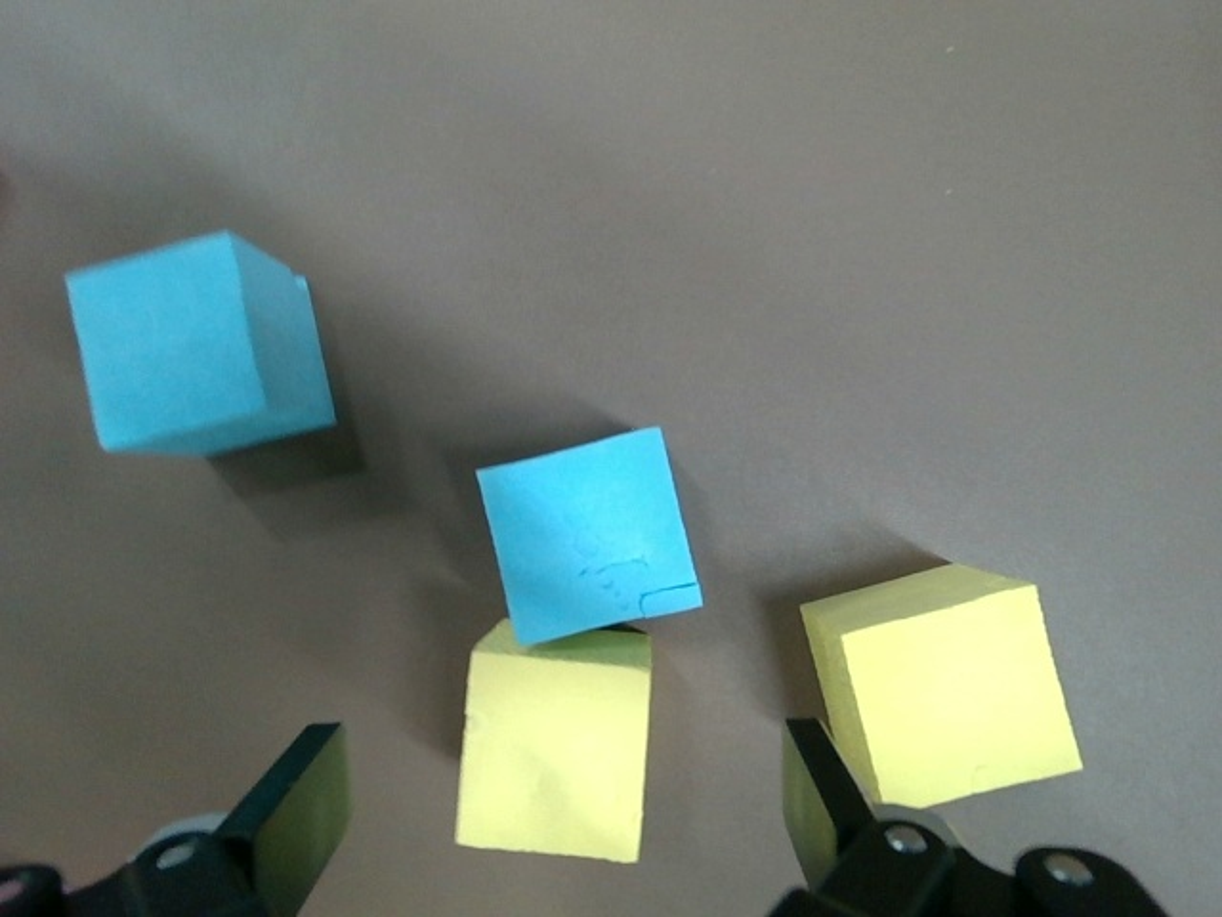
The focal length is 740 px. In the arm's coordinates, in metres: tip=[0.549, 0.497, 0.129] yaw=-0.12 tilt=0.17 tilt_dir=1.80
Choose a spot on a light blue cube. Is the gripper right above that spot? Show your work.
Light blue cube: pixel (583, 532)
Spot straight below the gripper: (594, 656)
Error right in the image ≈ -0.002 m
Error up in the image ≈ 0.041 m
Image right, in the arm's axes = (cos(yaw), sin(yaw)) = (cos(-0.12), sin(-0.12)) = (0.993, -0.120)
Image up, in the arm's axes = (-sin(yaw), cos(yaw)) = (0.120, 0.993)
Move = error right × image right + error up × image up = -0.002 × (0.993, -0.120) + 0.041 × (0.120, 0.993) = (0.003, 0.041) m
New position = tip + move = (0.549, 0.497) + (0.003, 0.041) = (0.552, 0.538) m
Distance to move = √(0.003² + 0.041²) = 0.041 m
Lined up (within 0.02 m)? 0.041 ≥ 0.02, so no
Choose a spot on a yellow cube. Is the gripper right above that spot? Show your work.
Yellow cube: pixel (556, 742)
Spot straight below the gripper: (594, 656)
Error right in the image ≈ -0.012 m
Error up in the image ≈ -0.027 m
Image right, in the arm's axes = (cos(yaw), sin(yaw)) = (cos(-0.12), sin(-0.12)) = (0.993, -0.120)
Image up, in the arm's axes = (-sin(yaw), cos(yaw)) = (0.120, 0.993)
Move = error right × image right + error up × image up = -0.012 × (0.993, -0.120) + (-0.027) × (0.120, 0.993) = (-0.015, -0.025) m
New position = tip + move = (0.549, 0.497) + (-0.015, -0.025) = (0.534, 0.472) m
Distance to move = √((-0.015)² + (-0.025)²) = 0.029 m
Lined up (within 0.02 m)? 0.029 ≥ 0.02, so no
